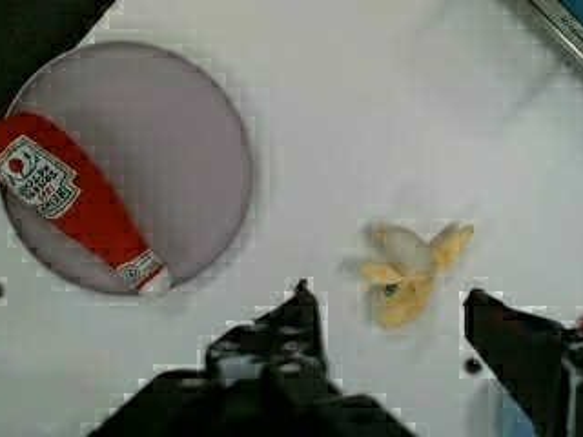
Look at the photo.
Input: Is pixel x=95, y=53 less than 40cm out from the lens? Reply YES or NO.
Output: NO
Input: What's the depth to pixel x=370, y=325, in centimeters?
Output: Roughly 56.8cm.
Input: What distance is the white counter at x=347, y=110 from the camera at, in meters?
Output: It's about 0.567m away.
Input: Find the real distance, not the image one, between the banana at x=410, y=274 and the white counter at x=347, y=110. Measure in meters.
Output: Close to 0.177m.
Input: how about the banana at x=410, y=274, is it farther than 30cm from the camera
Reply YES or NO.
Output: YES
